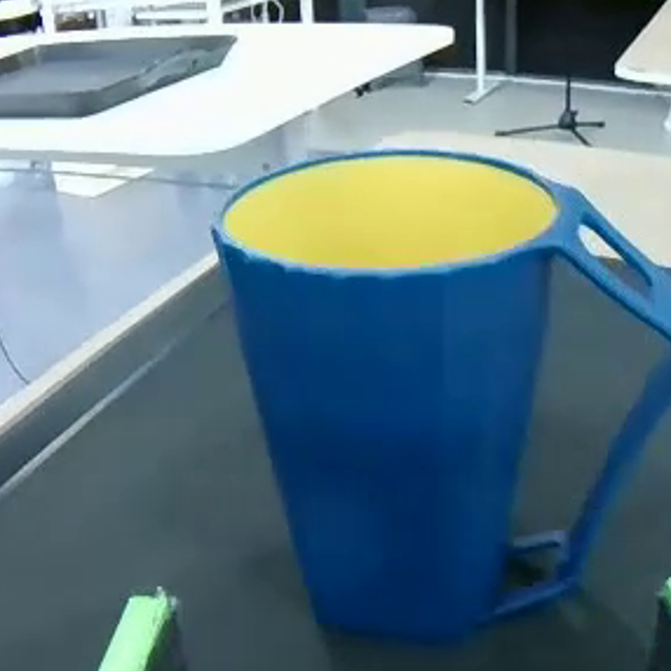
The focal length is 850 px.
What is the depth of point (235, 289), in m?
0.181
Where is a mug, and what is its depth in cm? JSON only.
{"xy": [414, 388], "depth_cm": 17.6}
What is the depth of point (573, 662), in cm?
22.0
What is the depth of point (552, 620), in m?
0.234
